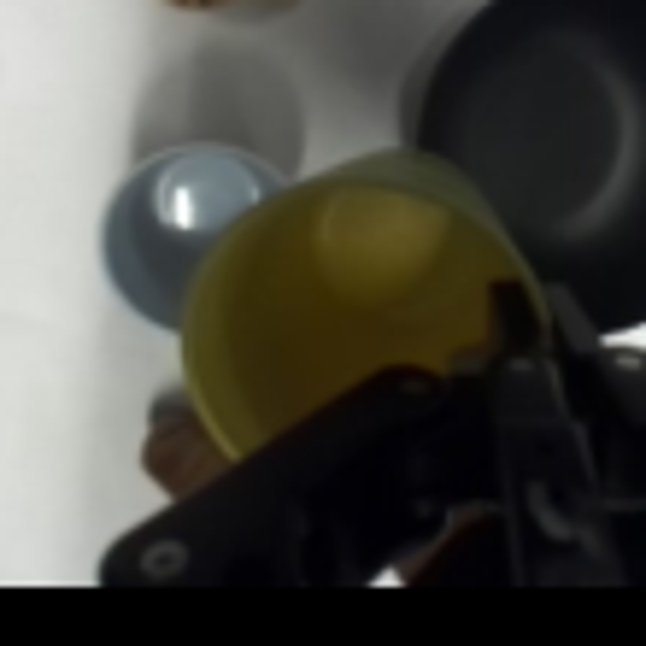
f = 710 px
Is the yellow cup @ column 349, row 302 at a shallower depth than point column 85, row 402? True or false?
true
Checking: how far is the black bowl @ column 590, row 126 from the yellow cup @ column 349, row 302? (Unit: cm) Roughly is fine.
22 cm
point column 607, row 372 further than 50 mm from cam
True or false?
true
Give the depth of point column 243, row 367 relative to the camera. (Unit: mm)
174 mm
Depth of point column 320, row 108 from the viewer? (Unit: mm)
341 mm
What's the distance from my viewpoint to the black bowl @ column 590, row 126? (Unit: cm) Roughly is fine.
36 cm
